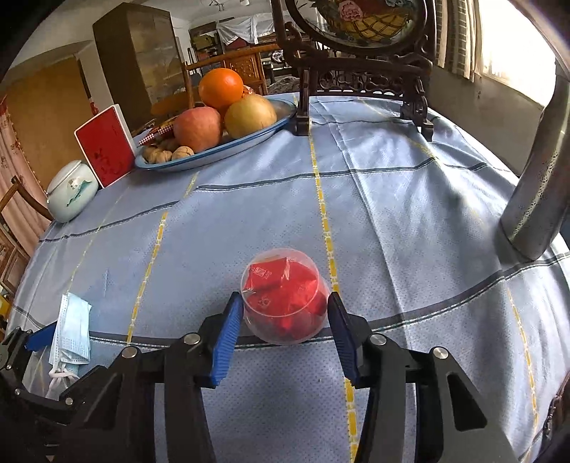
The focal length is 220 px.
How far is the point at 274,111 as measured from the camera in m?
0.28

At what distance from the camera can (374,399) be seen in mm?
47

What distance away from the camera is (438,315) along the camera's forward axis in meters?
0.11

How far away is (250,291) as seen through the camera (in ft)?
0.36

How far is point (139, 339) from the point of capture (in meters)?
0.13

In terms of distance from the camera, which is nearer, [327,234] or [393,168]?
[327,234]

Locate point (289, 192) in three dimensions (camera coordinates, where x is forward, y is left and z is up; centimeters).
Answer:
(21.2, -0.2, 4.9)

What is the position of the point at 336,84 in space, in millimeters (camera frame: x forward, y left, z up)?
(279, -80, 254)

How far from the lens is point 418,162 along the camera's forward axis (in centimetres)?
22.6

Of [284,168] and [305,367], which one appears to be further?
[284,168]

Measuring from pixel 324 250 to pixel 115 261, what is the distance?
213 mm

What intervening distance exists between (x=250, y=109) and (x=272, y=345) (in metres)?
0.29

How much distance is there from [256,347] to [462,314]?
139 millimetres

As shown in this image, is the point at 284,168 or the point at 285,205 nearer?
the point at 285,205

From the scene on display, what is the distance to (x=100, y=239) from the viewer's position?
215 mm

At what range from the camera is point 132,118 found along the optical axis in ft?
5.05

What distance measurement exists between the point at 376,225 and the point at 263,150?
0.18 meters

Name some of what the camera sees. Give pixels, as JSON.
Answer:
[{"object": "mask", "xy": [73, 321]}, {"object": "clear plastic cup", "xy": [285, 296]}]
